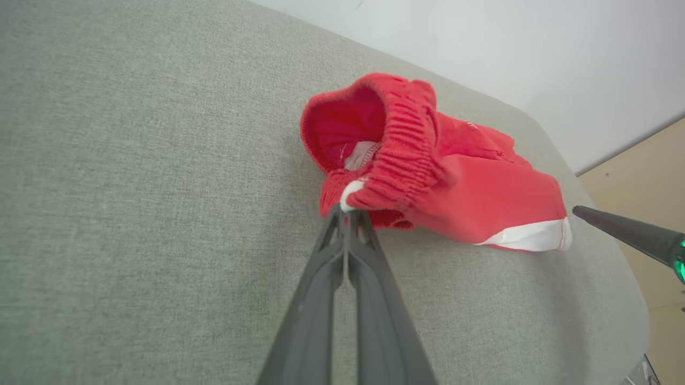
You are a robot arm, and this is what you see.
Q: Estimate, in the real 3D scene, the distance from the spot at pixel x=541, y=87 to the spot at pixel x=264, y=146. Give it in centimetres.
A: 83.7 cm.
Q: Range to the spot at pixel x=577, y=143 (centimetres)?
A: 92.7 cm.
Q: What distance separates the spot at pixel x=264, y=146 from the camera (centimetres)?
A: 19.1 cm.
